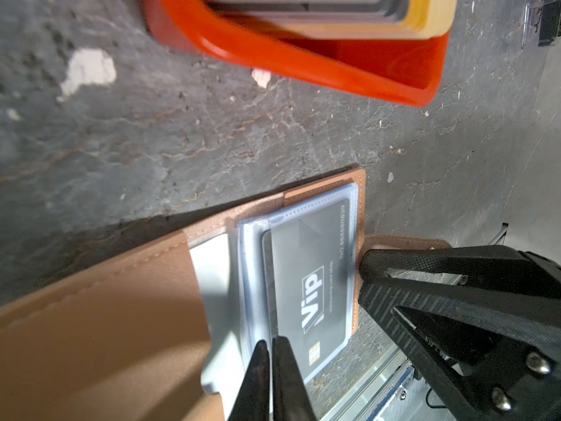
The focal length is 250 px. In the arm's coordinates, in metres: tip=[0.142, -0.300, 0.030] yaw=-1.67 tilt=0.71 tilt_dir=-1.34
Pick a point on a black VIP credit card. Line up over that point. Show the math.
Black VIP credit card: at (307, 249)
Going straight down, the gripper lands at: (249, 338)
Gap right in the image ≈ 0.031 m
Gap up in the image ≈ 0.030 m
Image right, in the arm's axes = (cos(yaw), sin(yaw)) = (cos(-1.67), sin(-1.67)) = (-0.099, -0.995)
Image up, in the arm's axes = (-sin(yaw), cos(yaw)) = (0.995, -0.099)
Move = gap right × image right + gap up × image up = 0.031 × (-0.099, -0.995) + 0.030 × (0.995, -0.099) = (0.027, -0.034) m
New position = tip + move = (0.142, -0.300) + (0.027, -0.034) = (0.169, -0.334) m
Length of the move = √(0.027² + (-0.034)²) = 0.043 m
Lined up before moving (within 0.02 m)? 0.043 ≥ 0.02, so no
